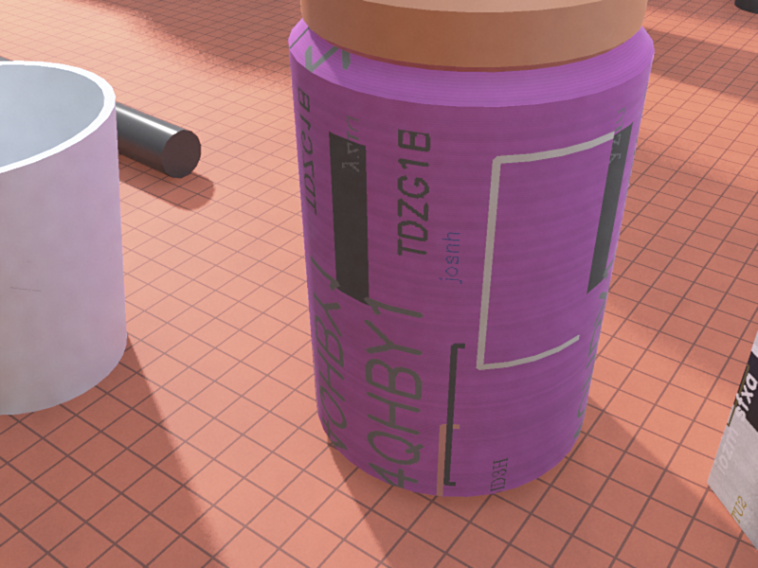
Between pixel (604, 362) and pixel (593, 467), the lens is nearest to pixel (593, 467).
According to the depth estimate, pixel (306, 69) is 7.2 inches from the camera.
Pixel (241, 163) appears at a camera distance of 16.5 inches.
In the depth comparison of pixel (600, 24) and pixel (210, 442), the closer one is pixel (600, 24).
